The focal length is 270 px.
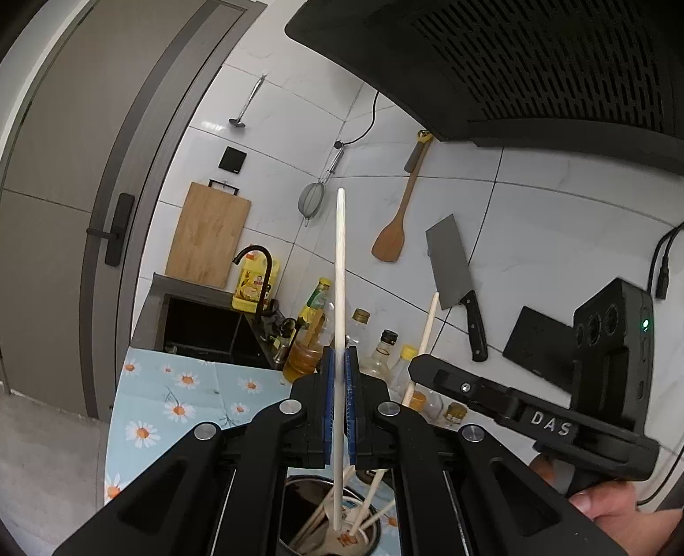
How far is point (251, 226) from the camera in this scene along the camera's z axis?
1026 millimetres

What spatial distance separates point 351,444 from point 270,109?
1.14 metres

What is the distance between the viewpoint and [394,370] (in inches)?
19.34

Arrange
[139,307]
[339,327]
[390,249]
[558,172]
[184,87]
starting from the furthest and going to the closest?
[139,307], [184,87], [390,249], [558,172], [339,327]

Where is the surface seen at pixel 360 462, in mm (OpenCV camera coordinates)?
(5, 51, 63)

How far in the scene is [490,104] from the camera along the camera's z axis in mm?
364

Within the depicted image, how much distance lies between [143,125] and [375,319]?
1.05 metres

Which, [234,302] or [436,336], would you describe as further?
[234,302]

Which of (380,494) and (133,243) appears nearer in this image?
(380,494)

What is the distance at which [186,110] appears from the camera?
0.75 metres

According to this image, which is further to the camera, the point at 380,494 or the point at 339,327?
the point at 380,494

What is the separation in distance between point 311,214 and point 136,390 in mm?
795

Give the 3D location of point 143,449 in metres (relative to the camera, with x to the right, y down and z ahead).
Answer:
(-0.297, 0.251, 0.262)

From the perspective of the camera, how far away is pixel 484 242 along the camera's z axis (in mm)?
456

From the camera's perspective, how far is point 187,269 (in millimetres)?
916

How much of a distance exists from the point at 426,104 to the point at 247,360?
2.992 feet

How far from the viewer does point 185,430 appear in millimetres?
350

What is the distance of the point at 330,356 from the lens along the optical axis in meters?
0.11

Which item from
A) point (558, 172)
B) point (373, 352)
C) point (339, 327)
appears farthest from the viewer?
point (373, 352)

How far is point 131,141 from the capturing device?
0.68m

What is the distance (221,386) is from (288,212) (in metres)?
0.76

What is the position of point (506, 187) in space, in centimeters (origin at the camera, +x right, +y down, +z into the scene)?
(31.5, -17.7, 43.5)

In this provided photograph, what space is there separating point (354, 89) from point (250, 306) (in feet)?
3.48
